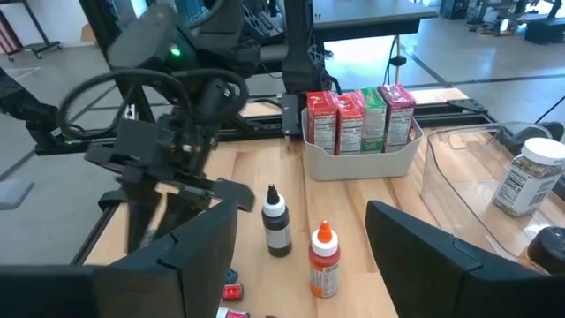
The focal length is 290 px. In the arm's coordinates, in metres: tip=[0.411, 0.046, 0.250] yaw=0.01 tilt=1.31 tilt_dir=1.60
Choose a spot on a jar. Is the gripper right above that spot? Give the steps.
Jar: at (536, 167)
Where the gripper would land: below the picture
Error right in the picture ≈ 0.297 m
Error up in the picture ≈ 0.206 m
Picture right, in the arm's axes = (cos(yaw), sin(yaw)) = (cos(0.01), sin(0.01)) = (1.000, 0.010)
Picture up, in the arm's axes = (-sin(yaw), cos(yaw)) = (-0.010, 1.000)
Move = error right × picture right + error up × picture up = 0.297 × (1.000, 0.010) + 0.206 × (-0.010, 1.000) = (0.295, 0.209) m
New position = tip + move = (0.411, 0.046) + (0.295, 0.209) = (0.706, 0.255) m
Length of the move = √(0.295² + 0.209²) = 0.362 m
Lined up (within 0.02 m)? 0.362 ≥ 0.02, so no
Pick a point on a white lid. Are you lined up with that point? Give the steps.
White lid: at (542, 149)
Where the gripper would land: below the picture
Error right in the picture ≈ 0.306 m
Error up in the picture ≈ 0.219 m
Picture right, in the arm's axes = (cos(yaw), sin(yaw)) = (cos(0.01), sin(0.01)) = (1.000, 0.010)
Picture up, in the arm's axes = (-sin(yaw), cos(yaw)) = (-0.010, 1.000)
Move = error right × picture right + error up × picture up = 0.306 × (1.000, 0.010) + 0.219 × (-0.010, 1.000) = (0.304, 0.222) m
New position = tip + move = (0.411, 0.046) + (0.304, 0.222) = (0.715, 0.268) m
Length of the move = √(0.304² + 0.222²) = 0.376 m
Lined up (within 0.02 m)? 0.376 ≥ 0.02, so no
